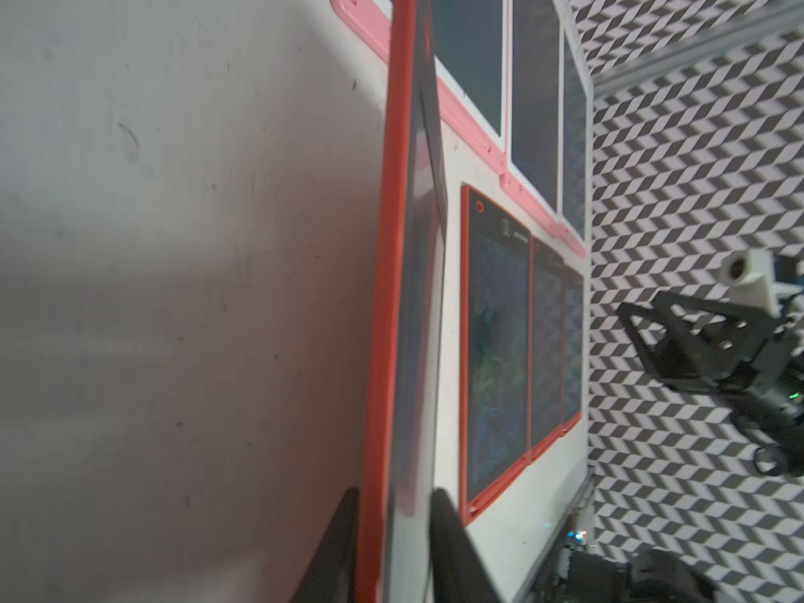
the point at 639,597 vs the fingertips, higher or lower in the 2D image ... Lower.
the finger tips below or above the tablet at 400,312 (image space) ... Below.
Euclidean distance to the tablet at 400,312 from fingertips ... 55 millimetres.
